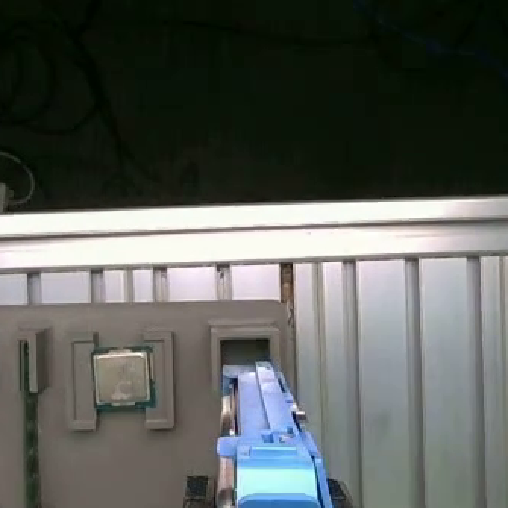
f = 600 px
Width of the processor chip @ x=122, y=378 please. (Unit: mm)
That'd be about 37 millimeters.

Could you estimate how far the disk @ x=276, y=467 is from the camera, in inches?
That's 5.0 inches.

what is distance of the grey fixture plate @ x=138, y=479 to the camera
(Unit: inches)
The depth is 14.6 inches.

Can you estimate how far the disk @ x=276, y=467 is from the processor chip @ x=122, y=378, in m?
Estimated: 0.243 meters.

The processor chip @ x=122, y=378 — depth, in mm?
The processor chip @ x=122, y=378 sits about 357 millimeters away.

